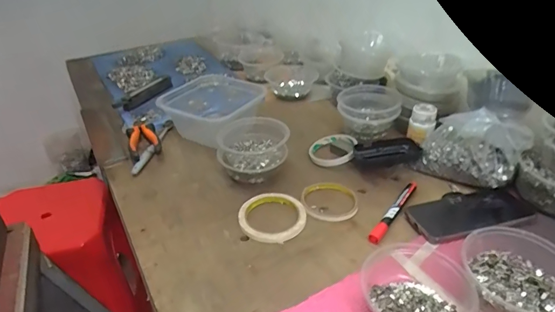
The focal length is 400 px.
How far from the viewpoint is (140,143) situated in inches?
30.12

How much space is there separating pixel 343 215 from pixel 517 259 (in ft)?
0.727

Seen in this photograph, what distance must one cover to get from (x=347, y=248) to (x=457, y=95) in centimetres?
38.1

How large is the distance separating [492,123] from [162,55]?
2.955ft

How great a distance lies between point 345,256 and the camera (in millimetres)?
519

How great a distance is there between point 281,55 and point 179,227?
21.69 inches

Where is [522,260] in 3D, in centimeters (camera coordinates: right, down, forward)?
(28.2, 12.0, 45.6)

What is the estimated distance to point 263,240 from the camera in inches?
21.39

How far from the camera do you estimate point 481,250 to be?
464 millimetres

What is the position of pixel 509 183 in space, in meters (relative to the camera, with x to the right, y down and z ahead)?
(0.349, 0.041, 0.594)

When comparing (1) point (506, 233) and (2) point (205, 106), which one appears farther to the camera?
(2) point (205, 106)

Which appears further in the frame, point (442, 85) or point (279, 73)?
point (279, 73)

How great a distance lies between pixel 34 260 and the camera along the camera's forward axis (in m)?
0.673

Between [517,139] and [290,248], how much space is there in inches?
14.04

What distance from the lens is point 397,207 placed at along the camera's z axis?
57.7 centimetres

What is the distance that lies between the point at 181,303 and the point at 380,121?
464 mm

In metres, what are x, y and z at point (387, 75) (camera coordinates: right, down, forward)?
(0.233, -0.172, 0.841)

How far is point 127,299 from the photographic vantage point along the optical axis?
3.455 ft

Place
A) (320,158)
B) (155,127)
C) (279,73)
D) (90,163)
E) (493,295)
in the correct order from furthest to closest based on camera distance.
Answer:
(90,163), (279,73), (155,127), (320,158), (493,295)

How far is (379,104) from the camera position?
80.0 centimetres

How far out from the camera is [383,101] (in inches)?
31.59

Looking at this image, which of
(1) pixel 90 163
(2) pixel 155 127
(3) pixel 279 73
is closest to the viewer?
(2) pixel 155 127

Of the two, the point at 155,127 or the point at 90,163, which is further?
the point at 90,163
